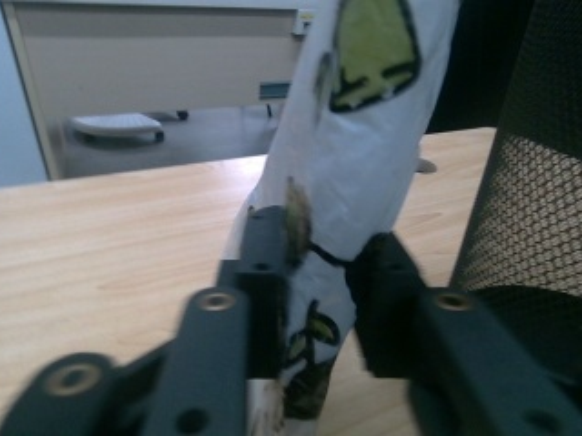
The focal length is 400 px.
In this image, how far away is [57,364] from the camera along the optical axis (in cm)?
5.9

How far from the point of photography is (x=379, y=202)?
8.3 centimetres

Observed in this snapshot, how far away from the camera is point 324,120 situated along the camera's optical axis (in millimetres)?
78

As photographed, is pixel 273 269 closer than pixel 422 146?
Yes

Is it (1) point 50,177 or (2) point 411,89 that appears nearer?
(2) point 411,89

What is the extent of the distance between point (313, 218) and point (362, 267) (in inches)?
0.63

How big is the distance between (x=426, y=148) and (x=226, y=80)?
1.049 metres

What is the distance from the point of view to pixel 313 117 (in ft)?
0.266

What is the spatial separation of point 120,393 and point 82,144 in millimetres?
2011

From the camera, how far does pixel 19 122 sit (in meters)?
1.195

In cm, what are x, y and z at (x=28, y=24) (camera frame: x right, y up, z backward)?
(-76.5, 56.5, -109.7)

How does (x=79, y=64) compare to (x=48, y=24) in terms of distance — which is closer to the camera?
(x=48, y=24)

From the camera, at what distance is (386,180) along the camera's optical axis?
0.081 meters

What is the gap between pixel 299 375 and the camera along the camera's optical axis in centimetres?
9.4

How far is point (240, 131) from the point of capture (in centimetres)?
210.1

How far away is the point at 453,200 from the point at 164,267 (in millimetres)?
318

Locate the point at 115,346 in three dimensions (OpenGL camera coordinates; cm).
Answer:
(-10.7, -7.8, -23.4)
